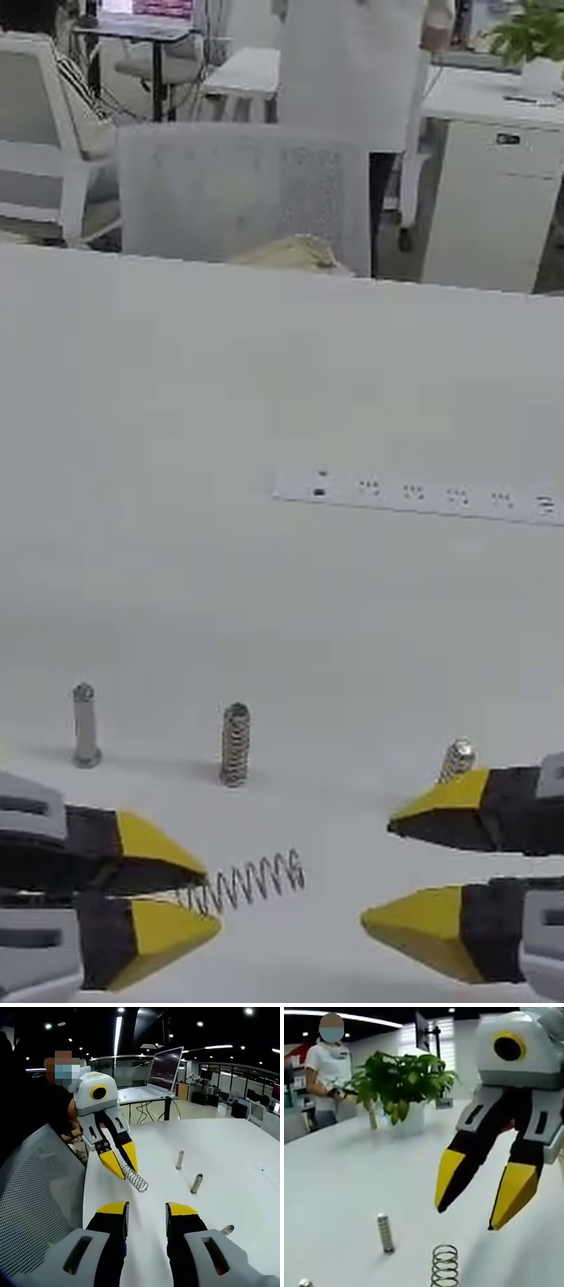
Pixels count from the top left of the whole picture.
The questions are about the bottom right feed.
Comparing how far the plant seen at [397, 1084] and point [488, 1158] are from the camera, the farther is the plant seen at [397, 1084].
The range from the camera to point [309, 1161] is 74.1 cm.
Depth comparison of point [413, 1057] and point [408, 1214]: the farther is point [413, 1057].
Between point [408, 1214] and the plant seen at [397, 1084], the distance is 54.3 cm.
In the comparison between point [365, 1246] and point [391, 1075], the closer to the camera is point [365, 1246].
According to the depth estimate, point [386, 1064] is 81.0 cm from the camera.
